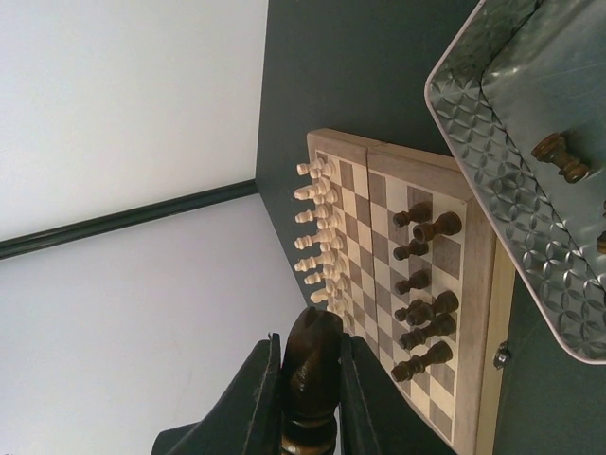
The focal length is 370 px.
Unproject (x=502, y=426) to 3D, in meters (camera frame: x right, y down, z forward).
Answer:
(0.174, 0.169, 0.314)

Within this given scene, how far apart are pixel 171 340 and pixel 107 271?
0.728 feet

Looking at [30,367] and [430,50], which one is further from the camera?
[30,367]

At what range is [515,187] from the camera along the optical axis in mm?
214

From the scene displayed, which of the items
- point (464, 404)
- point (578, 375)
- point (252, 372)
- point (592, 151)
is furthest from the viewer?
point (464, 404)

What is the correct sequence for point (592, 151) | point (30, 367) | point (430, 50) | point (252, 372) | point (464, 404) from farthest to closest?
point (30, 367), point (464, 404), point (430, 50), point (592, 151), point (252, 372)

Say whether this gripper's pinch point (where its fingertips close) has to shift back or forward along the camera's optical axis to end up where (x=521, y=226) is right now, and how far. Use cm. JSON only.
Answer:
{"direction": "forward", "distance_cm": 10.8}

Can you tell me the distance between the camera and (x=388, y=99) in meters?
0.334

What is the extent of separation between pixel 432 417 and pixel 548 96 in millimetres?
315

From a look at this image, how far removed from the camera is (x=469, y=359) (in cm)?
29.3

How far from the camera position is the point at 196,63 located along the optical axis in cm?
60.9

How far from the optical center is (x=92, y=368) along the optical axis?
73.7cm

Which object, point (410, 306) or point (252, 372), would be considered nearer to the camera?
point (252, 372)

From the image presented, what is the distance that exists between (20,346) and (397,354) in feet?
2.468

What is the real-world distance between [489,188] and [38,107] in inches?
25.50

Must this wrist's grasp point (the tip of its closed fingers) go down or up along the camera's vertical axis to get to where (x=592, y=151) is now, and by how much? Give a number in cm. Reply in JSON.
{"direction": "up", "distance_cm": 7.3}

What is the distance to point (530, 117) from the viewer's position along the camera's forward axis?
212 millimetres

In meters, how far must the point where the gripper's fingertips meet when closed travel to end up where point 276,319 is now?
0.760

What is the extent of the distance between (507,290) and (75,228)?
34.73 inches

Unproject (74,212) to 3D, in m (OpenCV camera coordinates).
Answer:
(-0.497, -0.035, 0.812)

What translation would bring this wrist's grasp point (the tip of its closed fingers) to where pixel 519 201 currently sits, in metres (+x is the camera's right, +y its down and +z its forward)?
(0.123, -0.049, 0.115)

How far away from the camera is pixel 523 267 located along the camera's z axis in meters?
0.193

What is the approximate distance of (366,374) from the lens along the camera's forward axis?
0.069 m

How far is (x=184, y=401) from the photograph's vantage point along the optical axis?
732 mm

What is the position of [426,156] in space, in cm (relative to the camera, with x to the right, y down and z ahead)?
(10.0, -5.6, 28.9)

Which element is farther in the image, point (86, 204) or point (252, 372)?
point (86, 204)
